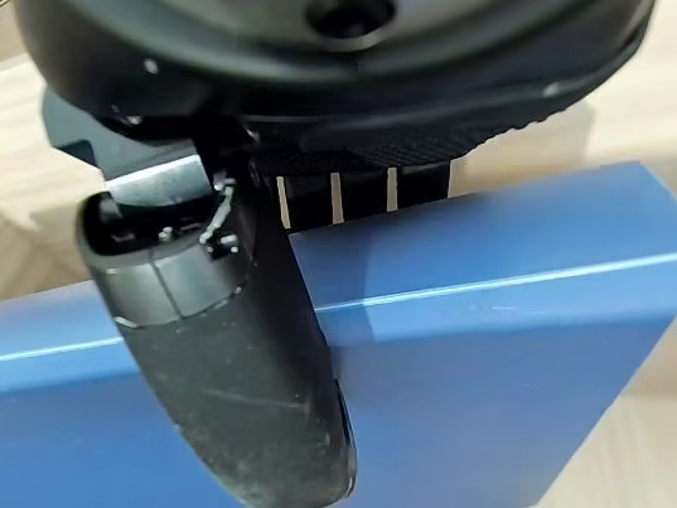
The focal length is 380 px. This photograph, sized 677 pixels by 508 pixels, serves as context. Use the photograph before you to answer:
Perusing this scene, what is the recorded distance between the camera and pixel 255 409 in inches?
2.56

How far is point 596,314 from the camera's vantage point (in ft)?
0.32

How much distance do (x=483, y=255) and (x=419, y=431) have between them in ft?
0.23

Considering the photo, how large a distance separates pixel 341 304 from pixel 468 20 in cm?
6.0

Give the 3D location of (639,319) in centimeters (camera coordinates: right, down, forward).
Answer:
(7.3, 1.6, 9.6)

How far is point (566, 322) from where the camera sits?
10.0 cm

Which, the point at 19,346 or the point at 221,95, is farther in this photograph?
the point at 19,346

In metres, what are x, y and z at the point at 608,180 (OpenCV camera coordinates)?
(0.073, -0.019, 0.109)

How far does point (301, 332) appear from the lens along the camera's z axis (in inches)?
2.75

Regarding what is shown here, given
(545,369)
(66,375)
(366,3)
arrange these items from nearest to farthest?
(366,3) < (66,375) < (545,369)

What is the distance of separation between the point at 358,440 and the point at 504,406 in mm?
50

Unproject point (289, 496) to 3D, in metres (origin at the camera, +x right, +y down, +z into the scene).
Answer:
(-0.011, 0.054, 0.081)

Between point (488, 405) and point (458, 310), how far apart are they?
0.05m

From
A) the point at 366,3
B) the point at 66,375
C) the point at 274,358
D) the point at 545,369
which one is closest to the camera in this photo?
the point at 366,3

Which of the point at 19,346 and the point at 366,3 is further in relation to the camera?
the point at 19,346

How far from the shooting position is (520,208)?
109 millimetres

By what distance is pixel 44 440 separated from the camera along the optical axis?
0.10 m

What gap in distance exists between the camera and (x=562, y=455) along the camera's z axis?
0.16m

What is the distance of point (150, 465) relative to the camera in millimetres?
116

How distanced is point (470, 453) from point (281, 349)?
4.66 inches

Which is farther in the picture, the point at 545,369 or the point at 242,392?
the point at 545,369

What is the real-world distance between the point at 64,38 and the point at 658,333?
134mm

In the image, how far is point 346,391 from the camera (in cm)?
10.6
